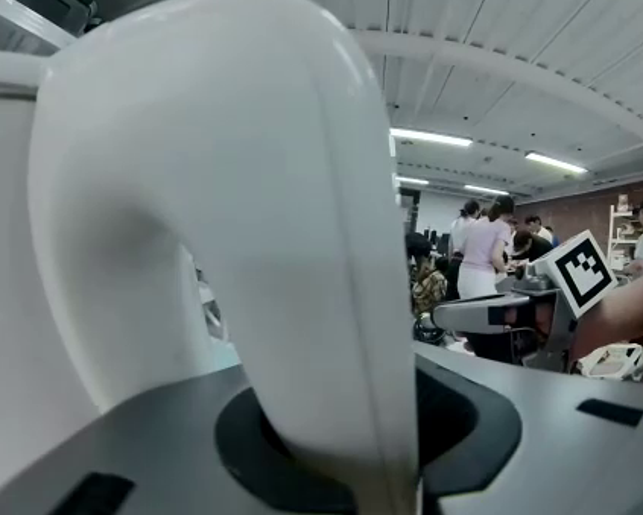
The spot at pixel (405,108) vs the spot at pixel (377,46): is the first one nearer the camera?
no
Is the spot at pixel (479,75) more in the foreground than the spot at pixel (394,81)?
yes
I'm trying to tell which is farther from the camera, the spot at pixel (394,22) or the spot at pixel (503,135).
spot at pixel (503,135)
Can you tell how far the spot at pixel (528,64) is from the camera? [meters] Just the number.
1.12
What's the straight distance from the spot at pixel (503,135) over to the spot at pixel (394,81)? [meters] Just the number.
2.02
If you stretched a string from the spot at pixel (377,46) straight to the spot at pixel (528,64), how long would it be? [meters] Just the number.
1.49
